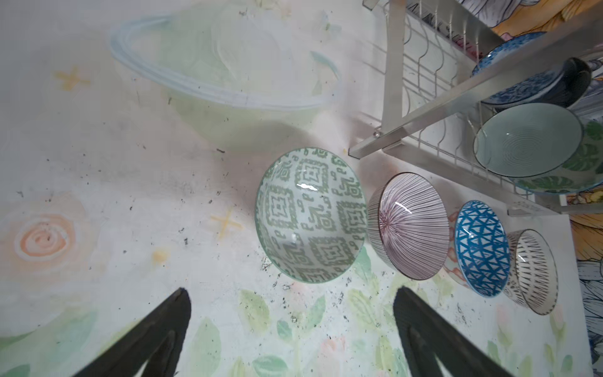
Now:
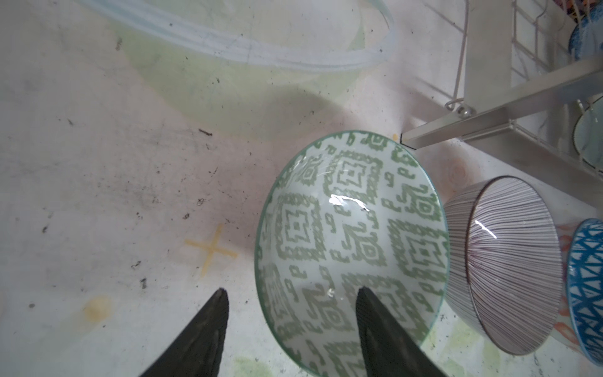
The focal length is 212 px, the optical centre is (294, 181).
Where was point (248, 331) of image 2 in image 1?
[249, 274]
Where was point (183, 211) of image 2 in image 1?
[208, 198]
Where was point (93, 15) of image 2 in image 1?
[155, 84]
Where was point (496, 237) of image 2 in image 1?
[413, 215]
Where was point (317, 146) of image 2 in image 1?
[287, 156]
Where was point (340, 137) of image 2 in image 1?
[299, 150]
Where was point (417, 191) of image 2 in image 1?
[349, 181]
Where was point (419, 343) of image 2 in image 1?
[350, 266]
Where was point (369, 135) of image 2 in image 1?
[316, 149]
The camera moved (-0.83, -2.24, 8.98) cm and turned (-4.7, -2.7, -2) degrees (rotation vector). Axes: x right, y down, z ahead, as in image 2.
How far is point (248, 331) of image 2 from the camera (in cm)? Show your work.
Match in image 1: (249, 274)
Lens distortion: small, but non-square pixels can throw off triangulation
Estimated depth ≈ 14.0 cm
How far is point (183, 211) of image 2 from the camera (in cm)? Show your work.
Match in image 1: (208, 198)
Lens distortion: small
Without the rotation = (208, 198) rotated by (4.7, 2.7, 2) degrees = (219, 178)
Disparity in x = 219 - 183 = 36 px
Pixels from centre = 219 - 294 = -75 px
Depth = (focal length * move right - pixels from centre * move ahead) / disparity = (212 * (-0.83) - (-75) * 8.98) / 36 = (-175.96 - (-673.5)) / 36 = 497.54 / 36 = 13.8 cm
